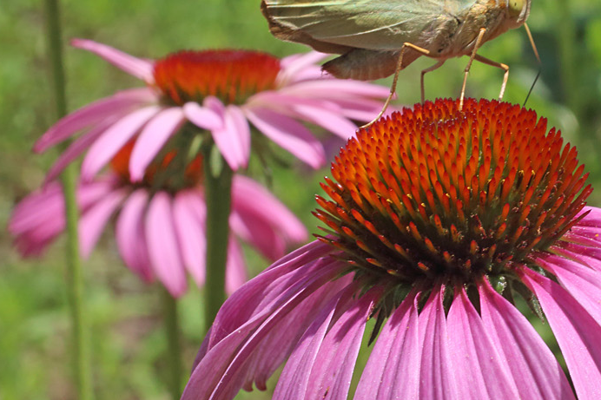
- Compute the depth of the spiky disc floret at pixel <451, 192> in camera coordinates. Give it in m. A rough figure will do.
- 0.23 m
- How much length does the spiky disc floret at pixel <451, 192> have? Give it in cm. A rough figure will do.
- 4 cm
